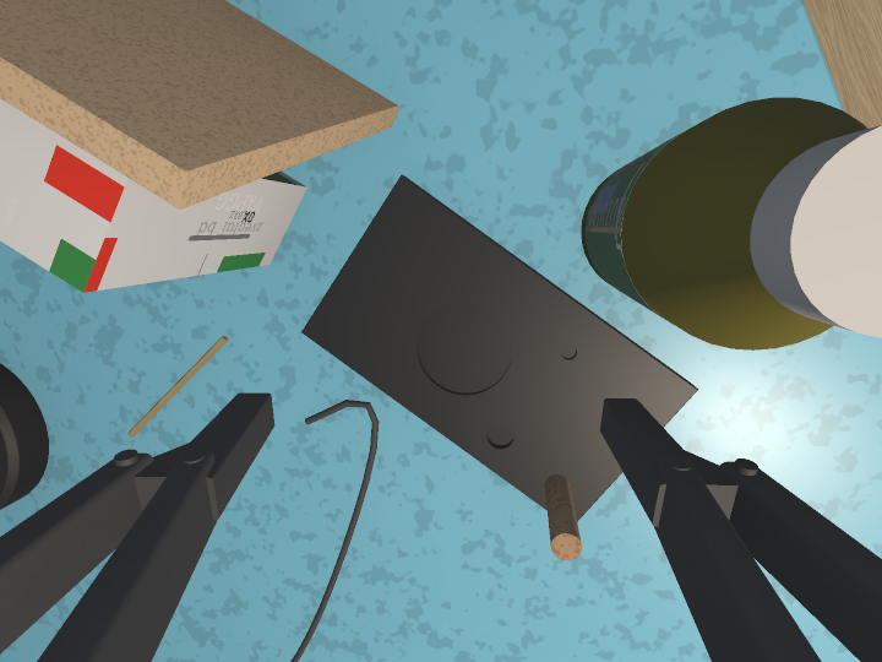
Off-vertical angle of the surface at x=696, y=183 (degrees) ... 27
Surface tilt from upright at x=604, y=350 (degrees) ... 90
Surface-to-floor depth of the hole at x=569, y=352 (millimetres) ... 4
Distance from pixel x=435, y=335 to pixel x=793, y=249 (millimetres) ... 161
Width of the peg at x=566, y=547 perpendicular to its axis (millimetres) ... 11
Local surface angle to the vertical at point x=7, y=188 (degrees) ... 90
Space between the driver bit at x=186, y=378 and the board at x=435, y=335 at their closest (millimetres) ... 41
